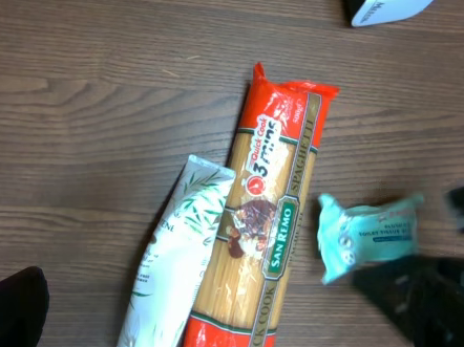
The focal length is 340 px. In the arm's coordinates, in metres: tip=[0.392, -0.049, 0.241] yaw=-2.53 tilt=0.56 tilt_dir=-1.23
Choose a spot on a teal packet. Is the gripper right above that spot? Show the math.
Teal packet: at (366, 233)
Where the gripper would land: (182, 224)
Gap right in the picture ≈ 0.176 m
Gap up in the picture ≈ -0.011 m
Picture right, in the arm's axes = (cos(yaw), sin(yaw)) = (cos(-2.53), sin(-2.53)) = (-0.819, -0.574)
Picture up, in the arm's axes = (-sin(yaw), cos(yaw)) = (0.574, -0.819)
Move = gap right · picture right + gap up · picture up = 0.176 · (-0.819, -0.574) + (-0.011) · (0.574, -0.819) = (-0.150, -0.092) m
Target = tip + move = (0.392, -0.049) + (-0.150, -0.092) = (0.242, -0.141) m
Distance to move = √((-0.150)² + (-0.092)²) = 0.176 m
Lined up (within 0.02 m)? 0.176 ≥ 0.02, so no
